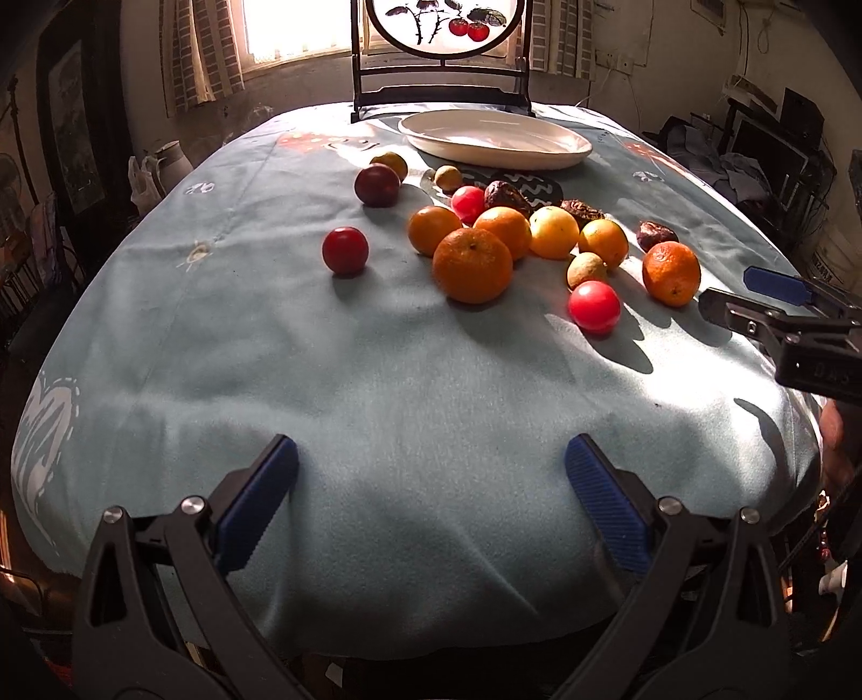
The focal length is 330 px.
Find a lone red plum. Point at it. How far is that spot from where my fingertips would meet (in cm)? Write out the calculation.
Where the fingertips would meet: at (430, 427), depth ≈ 13.1 cm
Lone red plum: at (345, 251), depth ≈ 19.3 cm
Ahead = object depth - fingertip depth = 19.3 - 13.1 = 6.2 cm
Right of the fingertips ≈ -5.2 cm
Down from the fingertips ≈ -9.0 cm
Total distance = √(ahead² + right² + down²) = √(6.2² + (-5.2)² + (-9.0)²) = 12.1 cm
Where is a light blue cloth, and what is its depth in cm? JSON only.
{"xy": [377, 377], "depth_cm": 15.4}
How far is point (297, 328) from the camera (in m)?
0.176
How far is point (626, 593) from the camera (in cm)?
7.9
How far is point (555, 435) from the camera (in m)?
0.122
